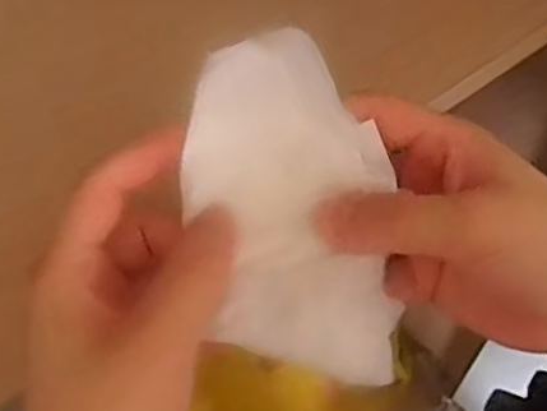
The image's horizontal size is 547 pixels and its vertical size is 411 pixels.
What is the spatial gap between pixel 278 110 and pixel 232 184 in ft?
0.094

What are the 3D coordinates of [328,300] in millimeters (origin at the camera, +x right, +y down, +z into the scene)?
(18, 31, 230)

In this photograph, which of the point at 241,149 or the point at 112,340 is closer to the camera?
the point at 112,340

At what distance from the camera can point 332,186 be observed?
9.63 inches

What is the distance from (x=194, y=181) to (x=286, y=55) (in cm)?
5.1

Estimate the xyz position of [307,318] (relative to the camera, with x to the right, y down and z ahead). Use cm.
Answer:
(1.1, 3.6, 22.8)

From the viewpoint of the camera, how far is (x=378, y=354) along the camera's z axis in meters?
0.228

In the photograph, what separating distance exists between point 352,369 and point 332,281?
0.094 feet

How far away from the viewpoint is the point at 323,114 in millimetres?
235

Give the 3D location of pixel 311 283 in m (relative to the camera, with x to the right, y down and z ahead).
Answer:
(0.012, 0.025, 0.231)

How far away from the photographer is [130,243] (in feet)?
0.812

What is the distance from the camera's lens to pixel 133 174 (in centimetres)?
23.9

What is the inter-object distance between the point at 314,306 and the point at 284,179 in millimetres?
44

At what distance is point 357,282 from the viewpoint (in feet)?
0.767

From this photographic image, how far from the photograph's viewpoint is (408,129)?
0.249m

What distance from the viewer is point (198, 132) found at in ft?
0.752

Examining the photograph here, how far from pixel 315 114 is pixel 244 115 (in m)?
0.024

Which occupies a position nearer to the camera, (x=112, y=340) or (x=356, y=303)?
(x=112, y=340)

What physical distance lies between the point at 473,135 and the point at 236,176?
0.083 m

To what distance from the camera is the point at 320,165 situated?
24.0cm
